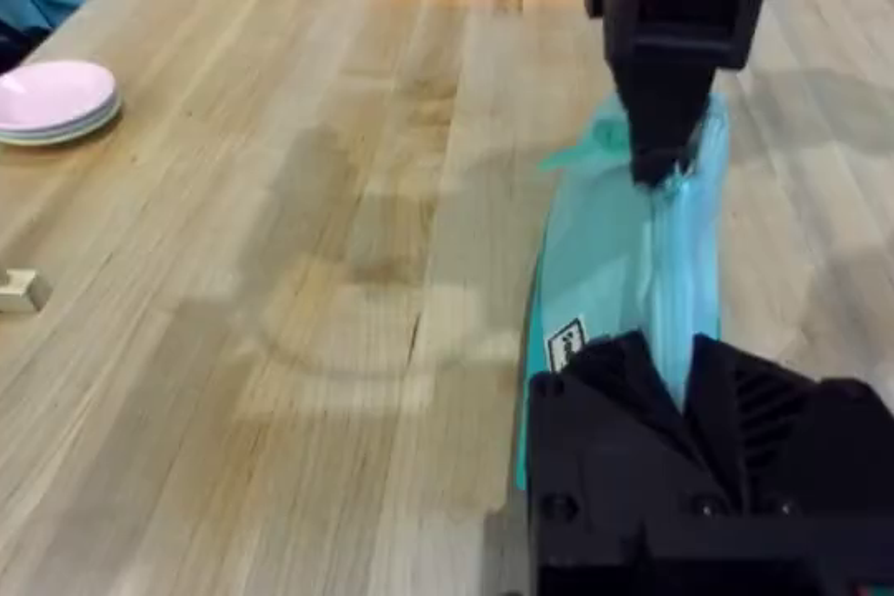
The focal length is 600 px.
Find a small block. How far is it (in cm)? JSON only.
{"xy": [20, 297], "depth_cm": 29.3}
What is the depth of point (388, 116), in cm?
42.6
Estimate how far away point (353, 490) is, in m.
0.256
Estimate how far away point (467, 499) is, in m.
0.257
